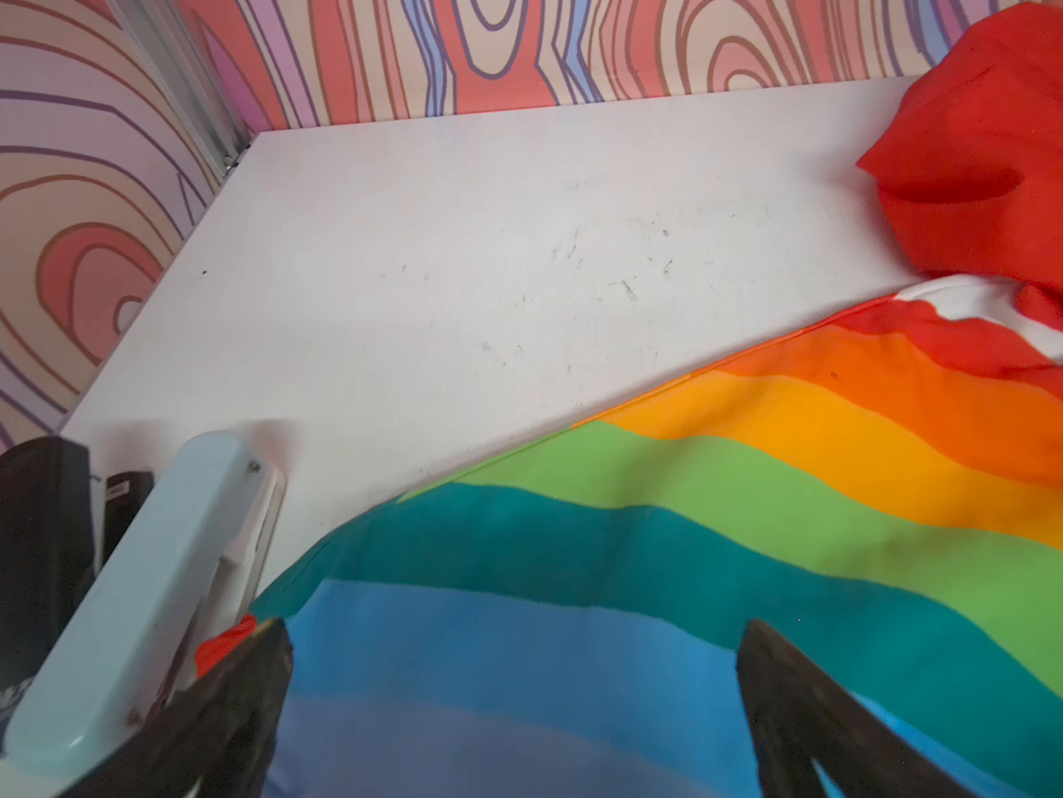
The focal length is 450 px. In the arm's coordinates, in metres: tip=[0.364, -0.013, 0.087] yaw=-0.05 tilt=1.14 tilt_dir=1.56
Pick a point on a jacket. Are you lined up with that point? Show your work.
Jacket: at (764, 525)
Going straight down, the gripper lands at: (519, 684)
Gap right in the picture ≈ 0.087 m
Gap up in the picture ≈ 0.044 m
Picture right, in the arm's axes = (cos(yaw), sin(yaw)) = (cos(-0.05), sin(-0.05)) = (0.999, -0.050)
Picture up, in the arm's axes = (-sin(yaw), cos(yaw)) = (0.050, 0.999)
Move = gap right · picture right + gap up · picture up = 0.087 · (0.999, -0.050) + 0.044 · (0.050, 0.999) = (0.089, 0.040) m
Target = tip + move = (0.364, -0.013) + (0.089, 0.040) = (0.453, 0.027) m
Length of the move = √(0.089² + 0.040²) = 0.098 m
Lined up (within 0.02 m)? 0.098 ≥ 0.02, so no
